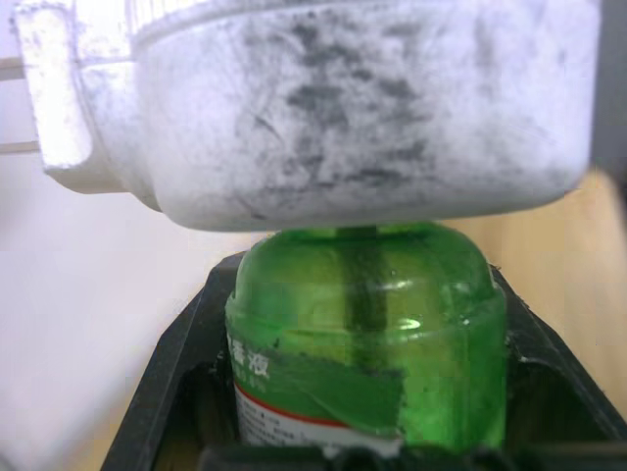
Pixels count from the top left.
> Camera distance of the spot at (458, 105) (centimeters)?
Approx. 5.3 cm.
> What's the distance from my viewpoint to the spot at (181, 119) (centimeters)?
Approx. 5.6 cm.
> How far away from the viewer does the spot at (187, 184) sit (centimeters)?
Approx. 5.7 cm.
